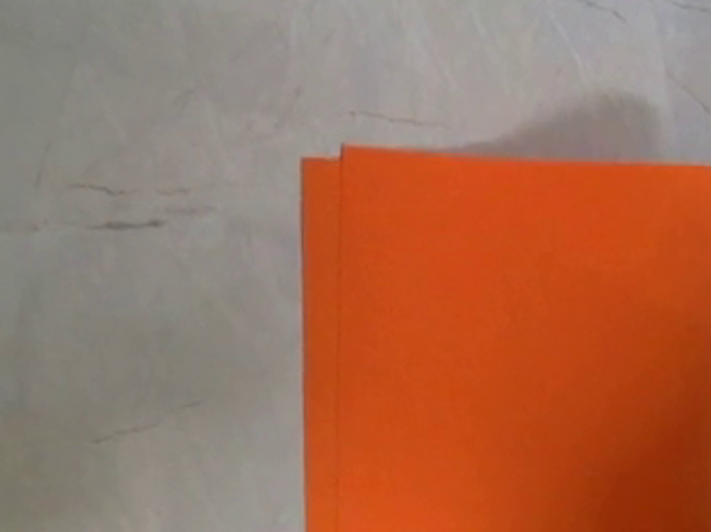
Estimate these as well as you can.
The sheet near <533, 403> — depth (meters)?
0.15 m
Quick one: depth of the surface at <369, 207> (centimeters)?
13 cm
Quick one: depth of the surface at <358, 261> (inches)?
5 in
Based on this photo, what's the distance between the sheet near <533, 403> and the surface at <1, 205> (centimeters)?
10 cm
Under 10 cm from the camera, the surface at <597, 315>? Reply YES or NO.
NO
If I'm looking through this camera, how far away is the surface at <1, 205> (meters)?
0.10 m
